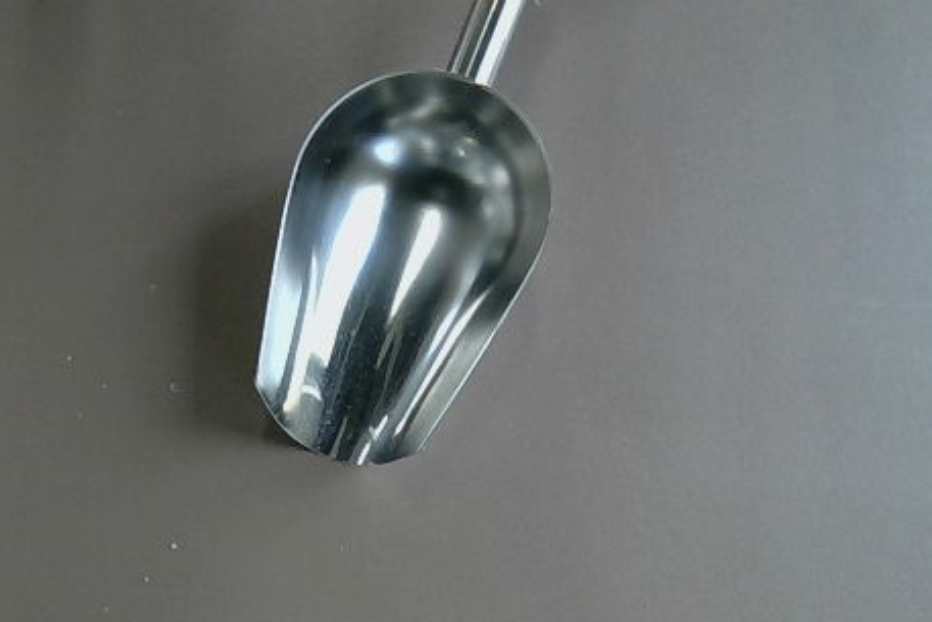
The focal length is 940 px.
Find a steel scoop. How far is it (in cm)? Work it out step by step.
Pixel: (417, 213)
Edges: (293, 174), (545, 225)
Size in pixels = sqrt((545 - 293)^2 + (225 - 174)^2) = 257 px
Actual size: about 9.6 cm
Distance = focal length * actual size / size in pixels = 940 * 9.6 / 257 = 35.1 cm
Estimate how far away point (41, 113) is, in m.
0.397
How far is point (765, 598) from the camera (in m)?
0.369
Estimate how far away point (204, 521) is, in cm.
37.2
